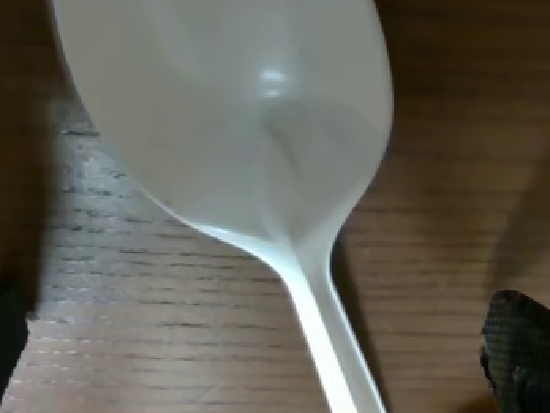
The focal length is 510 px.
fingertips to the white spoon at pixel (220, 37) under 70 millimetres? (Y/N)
Y.
